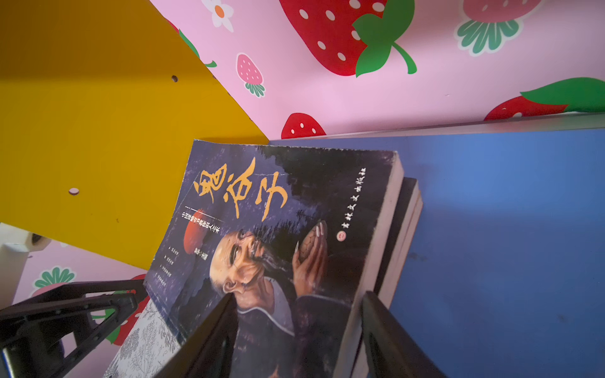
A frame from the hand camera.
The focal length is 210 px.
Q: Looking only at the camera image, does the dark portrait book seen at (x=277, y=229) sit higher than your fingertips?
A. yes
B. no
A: A.
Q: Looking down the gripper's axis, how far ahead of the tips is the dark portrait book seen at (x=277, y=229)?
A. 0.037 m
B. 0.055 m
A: A.
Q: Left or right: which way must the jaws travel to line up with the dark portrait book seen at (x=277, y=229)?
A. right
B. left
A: B.
